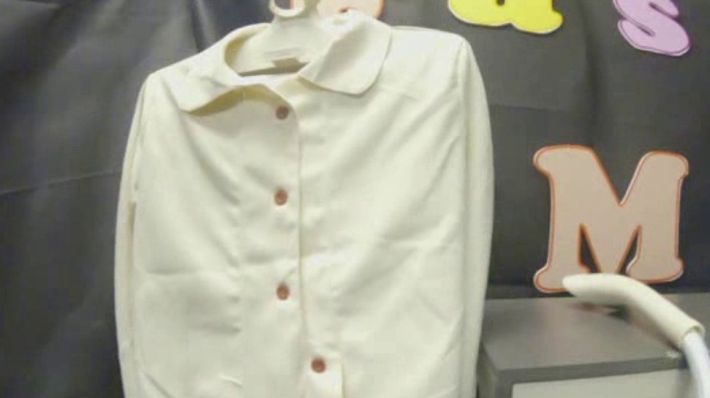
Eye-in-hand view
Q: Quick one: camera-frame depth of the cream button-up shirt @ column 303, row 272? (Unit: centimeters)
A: roughly 42 centimeters
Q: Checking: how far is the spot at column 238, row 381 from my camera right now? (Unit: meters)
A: roughly 0.40 meters
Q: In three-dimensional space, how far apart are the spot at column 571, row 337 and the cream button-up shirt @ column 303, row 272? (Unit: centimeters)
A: roughly 29 centimeters
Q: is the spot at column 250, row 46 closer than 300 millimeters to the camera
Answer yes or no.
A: no
